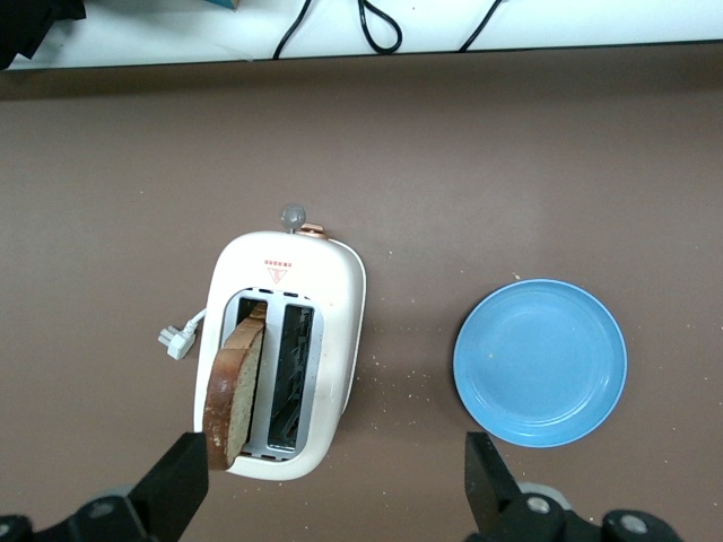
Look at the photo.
Query: Checking: how far is the upright bread slice near <233, 390> from my camera right now?
Result: 12.1 inches
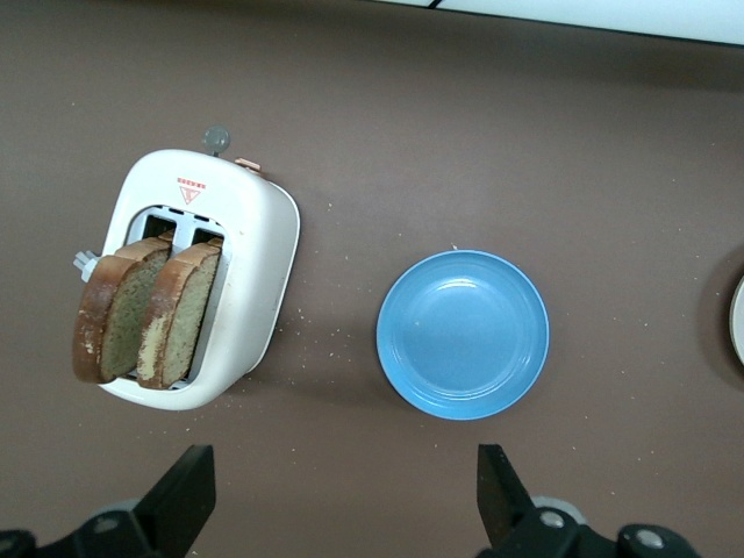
Query: Checking: how far is the toaster near <250, 267> from my camera right now?
Result: 14.9 inches
